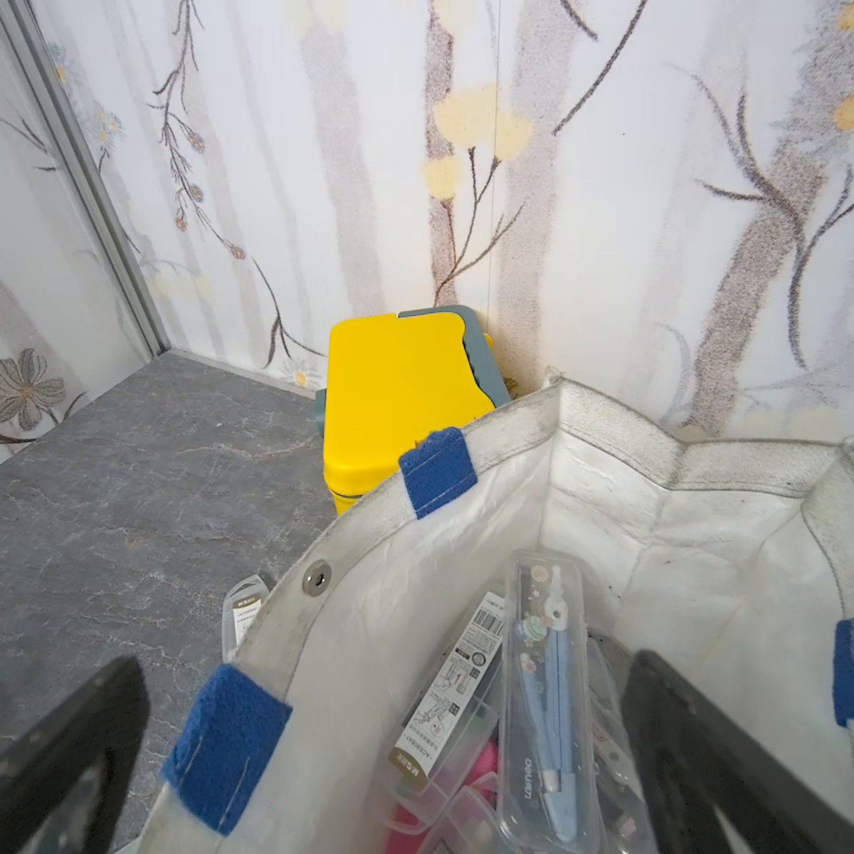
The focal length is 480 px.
Prompt: For alignment with the long white label seen at [434, 719], would you move the gripper left or right?
Response: Right.

Prompt: The yellow box seen at [406, 389] sits on which side of the fingers, left or right?
Response: Right.

Prompt: Moving forward 20 cm along where it's aimed, does the hand stay short of the long white label seen at [434, 719]?
Response: No.

Prompt: Robot, how far forward along the approach axis is the yellow box seen at [406, 389] from your fingertips (cm)?
Response: 33.2 cm.

